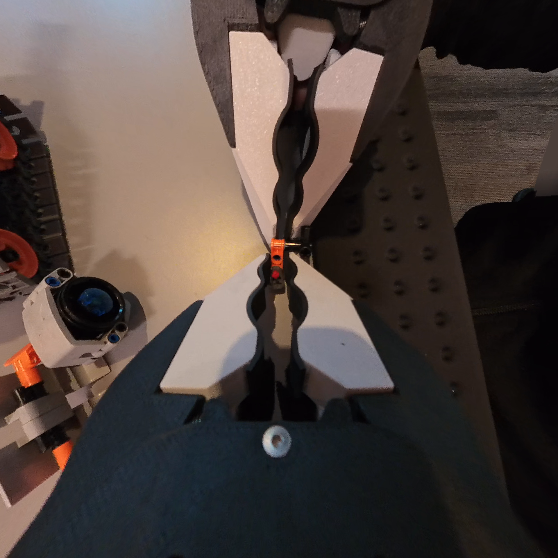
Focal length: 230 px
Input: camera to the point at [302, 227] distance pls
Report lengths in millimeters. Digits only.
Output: 139
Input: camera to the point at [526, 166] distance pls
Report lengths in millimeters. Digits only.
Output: 1084
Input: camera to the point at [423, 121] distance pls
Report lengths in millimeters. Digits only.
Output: 170
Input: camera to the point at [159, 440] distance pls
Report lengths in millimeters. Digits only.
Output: 49
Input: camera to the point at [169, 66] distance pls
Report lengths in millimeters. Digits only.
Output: 184
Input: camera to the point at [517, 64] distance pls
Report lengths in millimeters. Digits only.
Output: 206
